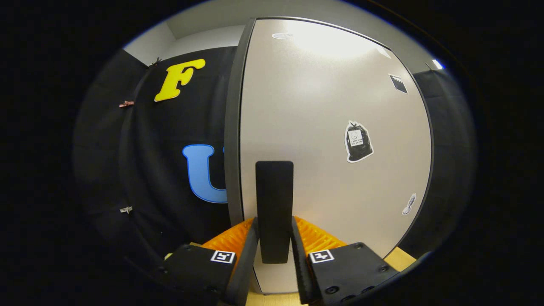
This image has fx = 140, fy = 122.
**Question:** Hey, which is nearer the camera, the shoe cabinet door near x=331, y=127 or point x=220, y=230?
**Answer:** shoe cabinet door near x=331, y=127

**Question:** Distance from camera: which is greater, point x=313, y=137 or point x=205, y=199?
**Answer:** point x=205, y=199

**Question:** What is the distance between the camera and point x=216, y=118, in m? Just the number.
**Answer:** 0.566

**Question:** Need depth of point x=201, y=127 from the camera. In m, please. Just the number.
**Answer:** 0.557

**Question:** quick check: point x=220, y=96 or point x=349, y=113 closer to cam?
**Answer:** point x=349, y=113

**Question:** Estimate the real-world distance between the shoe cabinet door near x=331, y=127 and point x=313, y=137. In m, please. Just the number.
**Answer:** 0.027

